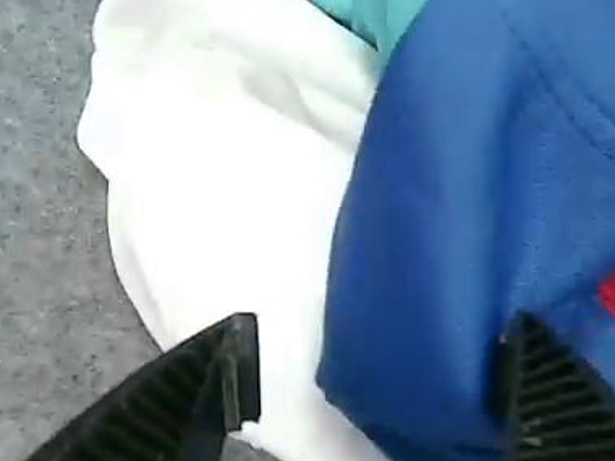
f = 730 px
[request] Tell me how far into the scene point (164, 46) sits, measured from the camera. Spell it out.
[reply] twenty-two centimetres
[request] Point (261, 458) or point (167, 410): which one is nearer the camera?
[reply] point (167, 410)
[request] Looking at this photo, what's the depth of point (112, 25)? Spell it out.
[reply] twenty-two centimetres
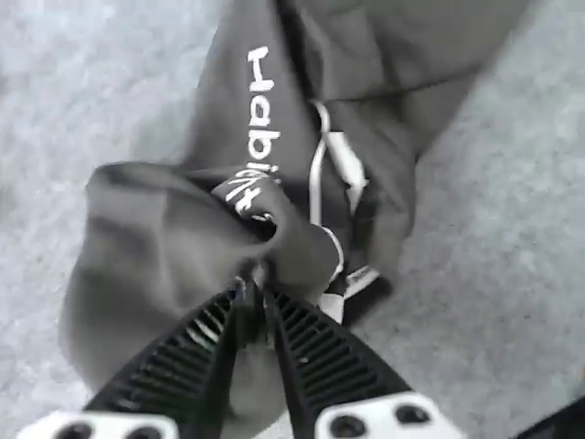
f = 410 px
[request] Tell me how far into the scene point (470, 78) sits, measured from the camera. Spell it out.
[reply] nineteen centimetres
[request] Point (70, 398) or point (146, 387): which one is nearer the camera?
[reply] point (146, 387)
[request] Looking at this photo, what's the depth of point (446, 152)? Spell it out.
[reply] twenty centimetres
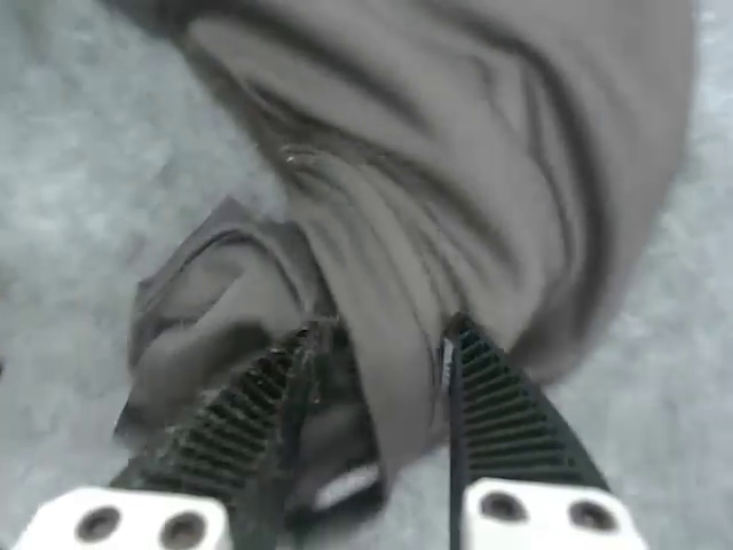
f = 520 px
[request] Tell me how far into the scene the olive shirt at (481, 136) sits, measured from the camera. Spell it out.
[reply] fifteen centimetres
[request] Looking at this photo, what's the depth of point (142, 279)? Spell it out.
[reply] sixteen centimetres
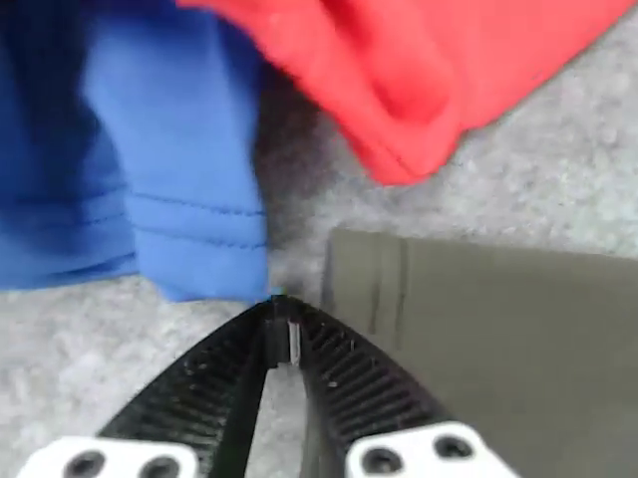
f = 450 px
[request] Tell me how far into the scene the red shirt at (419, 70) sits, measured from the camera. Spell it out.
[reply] ten centimetres
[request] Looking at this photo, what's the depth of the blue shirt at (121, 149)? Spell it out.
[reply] ten centimetres
